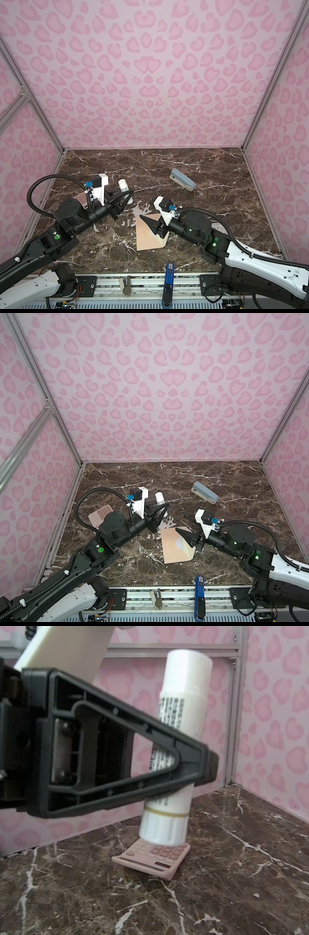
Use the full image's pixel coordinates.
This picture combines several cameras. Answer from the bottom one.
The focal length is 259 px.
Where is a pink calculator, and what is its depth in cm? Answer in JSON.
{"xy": [153, 858], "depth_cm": 52.8}
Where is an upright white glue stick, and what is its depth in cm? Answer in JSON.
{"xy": [183, 694], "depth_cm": 12.4}
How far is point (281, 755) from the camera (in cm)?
75.2
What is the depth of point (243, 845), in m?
0.60
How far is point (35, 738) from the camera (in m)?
0.12
